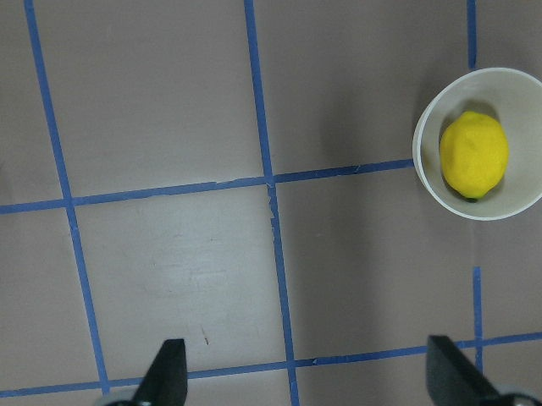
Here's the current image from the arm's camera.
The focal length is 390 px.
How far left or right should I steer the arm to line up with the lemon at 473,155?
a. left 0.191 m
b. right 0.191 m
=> b. right 0.191 m
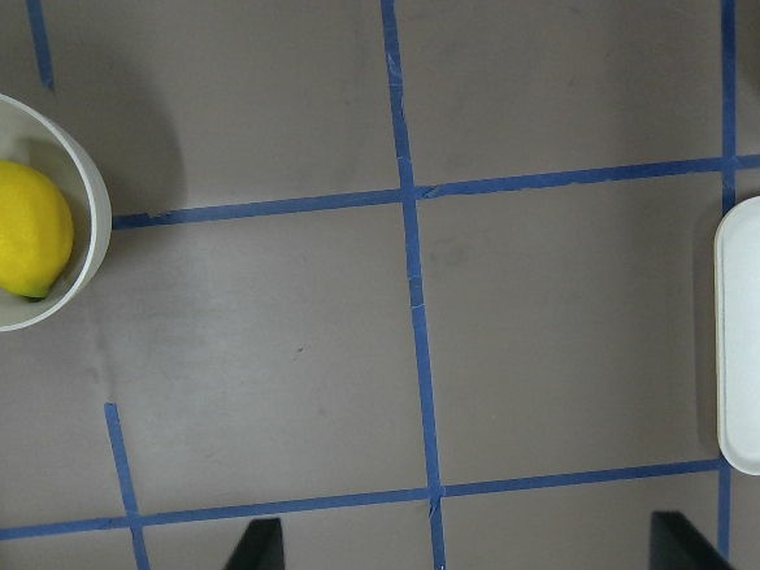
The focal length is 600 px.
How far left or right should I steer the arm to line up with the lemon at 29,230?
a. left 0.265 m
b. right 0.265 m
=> a. left 0.265 m
